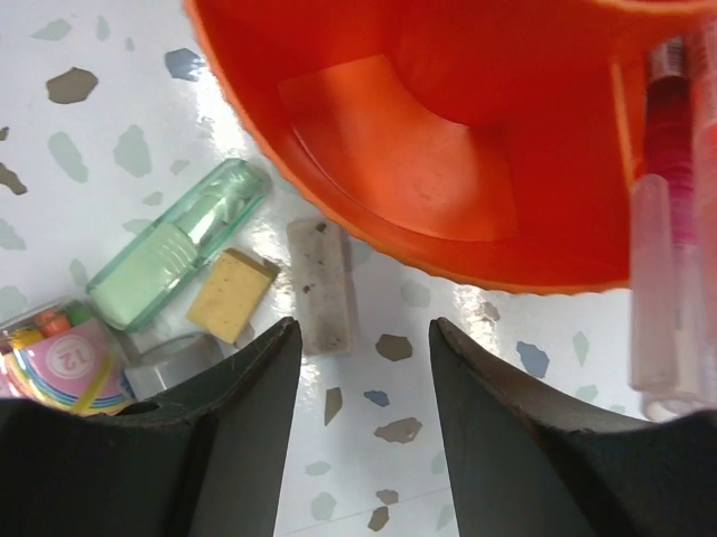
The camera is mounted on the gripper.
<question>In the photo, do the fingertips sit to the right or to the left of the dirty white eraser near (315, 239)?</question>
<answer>right</answer>
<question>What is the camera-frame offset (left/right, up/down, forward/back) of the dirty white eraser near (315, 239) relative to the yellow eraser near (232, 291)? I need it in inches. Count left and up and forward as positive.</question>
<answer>-1.3, 0.8, -0.1</answer>
